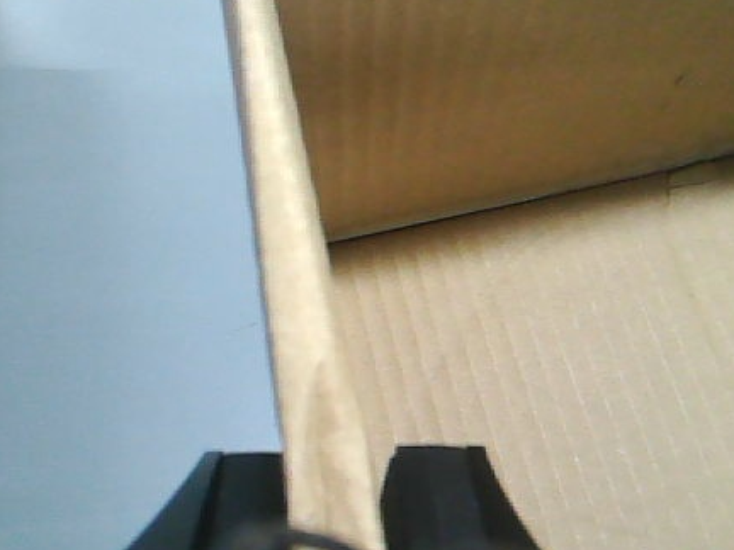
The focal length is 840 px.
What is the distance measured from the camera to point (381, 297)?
32.1 centimetres

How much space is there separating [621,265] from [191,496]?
0.836 ft

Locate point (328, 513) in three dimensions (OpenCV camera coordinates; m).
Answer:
(-0.004, 0.025, 0.089)

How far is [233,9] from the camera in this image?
5.20 inches

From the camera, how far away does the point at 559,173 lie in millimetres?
309

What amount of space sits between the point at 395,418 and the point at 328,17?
0.486 ft

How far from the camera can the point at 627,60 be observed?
27.1cm

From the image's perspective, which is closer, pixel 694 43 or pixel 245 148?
pixel 245 148

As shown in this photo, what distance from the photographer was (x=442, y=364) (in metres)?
0.310

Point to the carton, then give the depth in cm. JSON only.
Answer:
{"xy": [570, 406], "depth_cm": 30.6}

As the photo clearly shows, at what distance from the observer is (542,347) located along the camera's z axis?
31.1 cm

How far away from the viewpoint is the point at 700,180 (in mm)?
336

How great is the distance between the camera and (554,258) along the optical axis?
1.055 ft

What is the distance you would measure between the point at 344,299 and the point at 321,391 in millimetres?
229

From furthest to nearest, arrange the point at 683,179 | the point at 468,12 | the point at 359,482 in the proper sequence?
1. the point at 683,179
2. the point at 468,12
3. the point at 359,482

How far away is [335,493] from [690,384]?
246 mm

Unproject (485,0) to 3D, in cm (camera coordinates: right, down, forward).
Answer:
(3.1, -7.3, 22.5)
